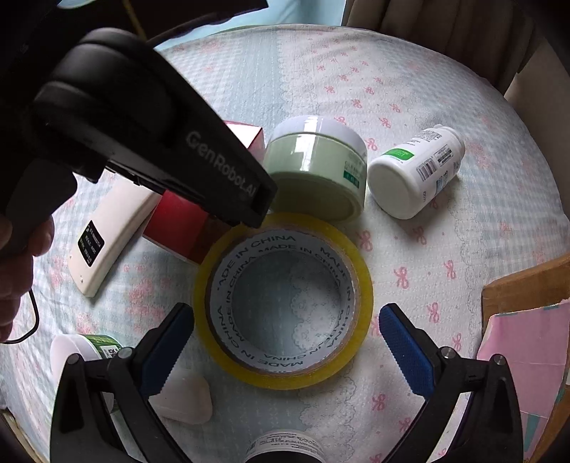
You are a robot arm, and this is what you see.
Question: What depth would a depth sensor at the camera report for the point at 178,334?
1: 44.6 cm 2: 26.3 cm 3: 9.1 cm 4: 15.5 cm
Answer: 3

Question: Is the point at 239,353 less than 6 cm from the camera?
1: No 2: Yes
Answer: 1

Question: Determine whether the point at 393,376 is located at a distance greater than 28 cm from the camera.
1: No 2: Yes
Answer: 1

Question: How far from the camera would you say the point at 279,231 is?
1: 7.0 cm 2: 38.0 cm 3: 21.6 cm 4: 12.3 cm
Answer: 4

Question: From the camera, how far is the point at 258,349?
1: 13.2 cm 2: 7.3 cm
Answer: 1

